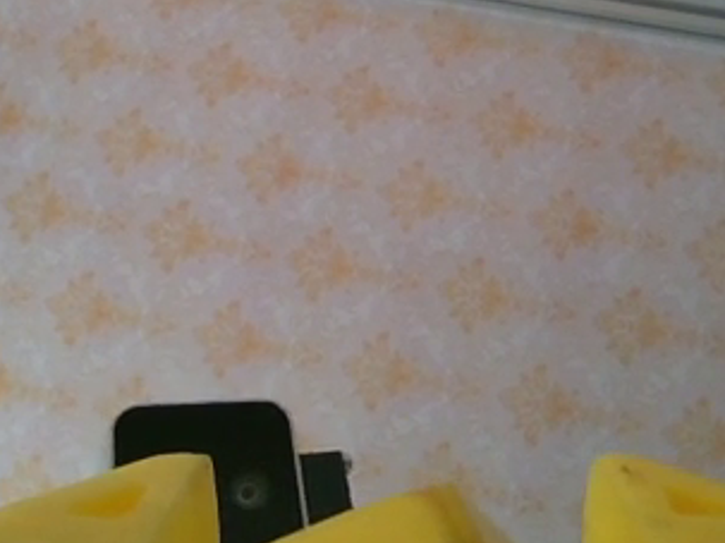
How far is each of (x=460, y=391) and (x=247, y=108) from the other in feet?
0.948

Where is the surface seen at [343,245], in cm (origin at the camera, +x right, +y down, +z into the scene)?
(-1.5, -2.2, 75.6)

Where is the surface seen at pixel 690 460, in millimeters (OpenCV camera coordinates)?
(243, 139, 706)

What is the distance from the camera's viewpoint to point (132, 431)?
8.48 inches

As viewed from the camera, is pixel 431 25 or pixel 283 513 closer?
pixel 283 513

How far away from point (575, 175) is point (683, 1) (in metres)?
0.169

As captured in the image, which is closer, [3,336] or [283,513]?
[283,513]

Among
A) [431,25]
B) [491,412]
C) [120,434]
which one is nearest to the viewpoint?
[120,434]

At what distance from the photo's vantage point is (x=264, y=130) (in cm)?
77.7

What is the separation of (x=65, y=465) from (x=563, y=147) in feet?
1.515

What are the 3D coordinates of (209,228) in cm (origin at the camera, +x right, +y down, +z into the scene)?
(-12.4, -3.6, 76.8)

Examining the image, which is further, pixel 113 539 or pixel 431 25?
pixel 431 25

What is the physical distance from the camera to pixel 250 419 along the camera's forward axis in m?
0.225

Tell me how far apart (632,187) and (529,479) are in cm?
24.0

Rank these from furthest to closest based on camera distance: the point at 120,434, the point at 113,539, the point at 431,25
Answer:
the point at 431,25 > the point at 120,434 > the point at 113,539

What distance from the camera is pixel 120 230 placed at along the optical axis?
0.774 meters

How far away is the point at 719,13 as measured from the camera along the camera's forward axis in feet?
2.396

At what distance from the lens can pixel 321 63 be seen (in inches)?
30.77

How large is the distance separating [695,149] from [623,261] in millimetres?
111

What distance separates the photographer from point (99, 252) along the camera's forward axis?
77.2cm

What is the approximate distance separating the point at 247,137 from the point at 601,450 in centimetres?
37.3

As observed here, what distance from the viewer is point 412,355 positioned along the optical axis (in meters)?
0.737

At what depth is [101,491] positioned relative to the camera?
8.5 centimetres
